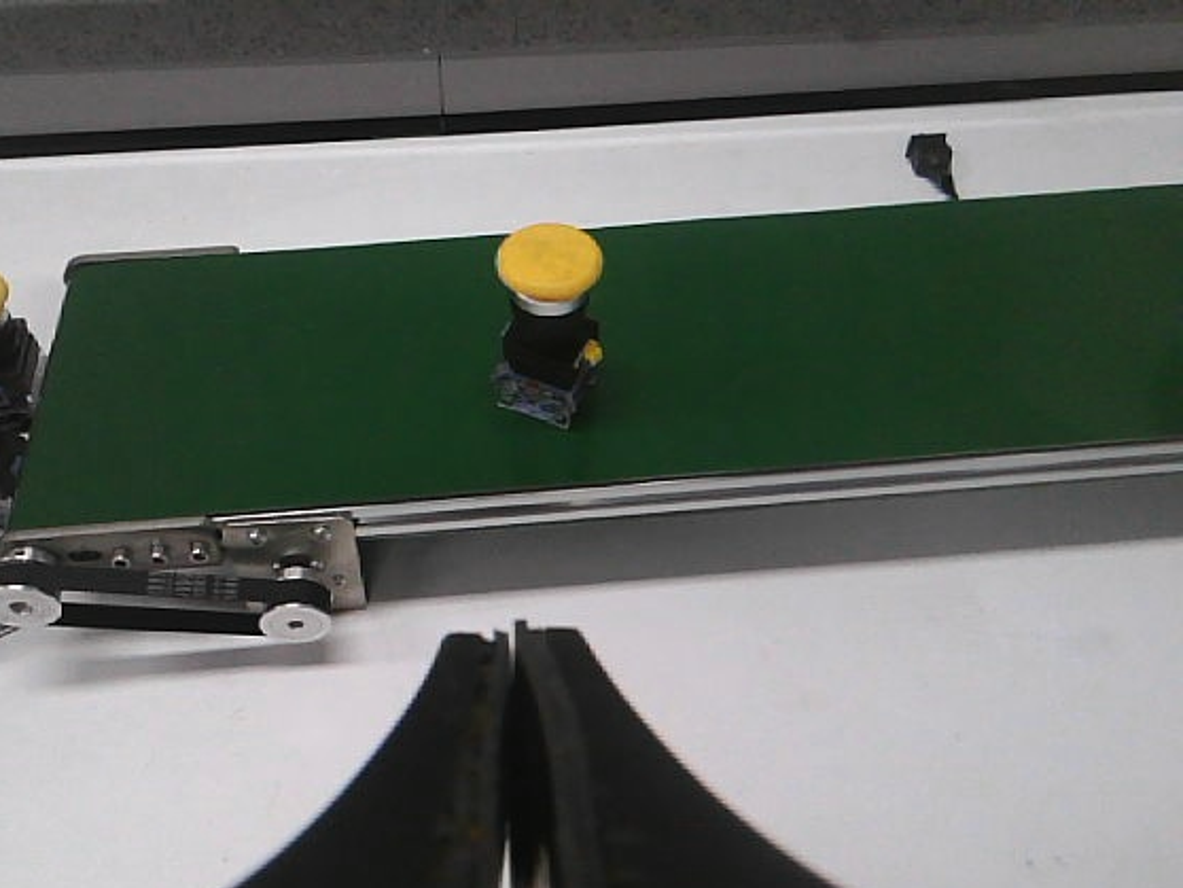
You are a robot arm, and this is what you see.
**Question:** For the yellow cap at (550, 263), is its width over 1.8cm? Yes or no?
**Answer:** yes

